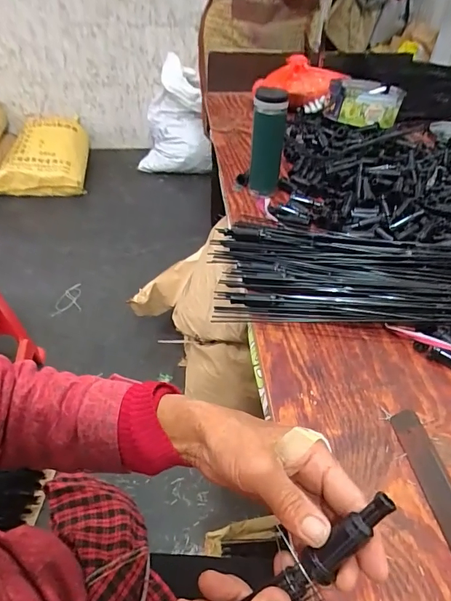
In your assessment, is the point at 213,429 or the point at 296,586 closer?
the point at 296,586

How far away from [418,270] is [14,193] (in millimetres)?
2612

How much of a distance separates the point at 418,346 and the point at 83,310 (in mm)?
1495

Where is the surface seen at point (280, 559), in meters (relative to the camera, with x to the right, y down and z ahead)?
(0.037, 0.174, 0.258)

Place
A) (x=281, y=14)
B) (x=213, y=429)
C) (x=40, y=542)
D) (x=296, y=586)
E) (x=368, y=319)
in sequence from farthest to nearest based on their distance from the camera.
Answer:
(x=281, y=14) > (x=368, y=319) > (x=40, y=542) > (x=213, y=429) > (x=296, y=586)

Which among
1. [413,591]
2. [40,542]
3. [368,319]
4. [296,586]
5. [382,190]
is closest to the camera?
[296,586]

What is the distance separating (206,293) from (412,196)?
53.9 cm

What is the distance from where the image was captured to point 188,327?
1.19 meters

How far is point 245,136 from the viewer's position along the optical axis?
1.14 meters

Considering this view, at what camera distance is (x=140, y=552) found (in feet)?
1.53

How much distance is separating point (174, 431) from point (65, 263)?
1946 mm

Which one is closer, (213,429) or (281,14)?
(213,429)

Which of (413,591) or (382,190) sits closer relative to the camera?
(413,591)

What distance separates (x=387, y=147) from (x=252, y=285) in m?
0.55

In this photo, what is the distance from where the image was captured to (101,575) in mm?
416

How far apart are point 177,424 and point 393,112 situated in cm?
110.1

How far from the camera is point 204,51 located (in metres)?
1.44

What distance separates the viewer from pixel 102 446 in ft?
1.07

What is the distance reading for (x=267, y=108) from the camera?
74.2 cm

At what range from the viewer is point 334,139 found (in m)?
1.05

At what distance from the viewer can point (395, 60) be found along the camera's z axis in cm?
141.5

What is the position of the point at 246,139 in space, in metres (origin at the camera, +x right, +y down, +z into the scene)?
(0.056, -0.423, 1.122)

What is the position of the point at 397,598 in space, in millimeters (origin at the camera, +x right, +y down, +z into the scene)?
(147, 256, 328)
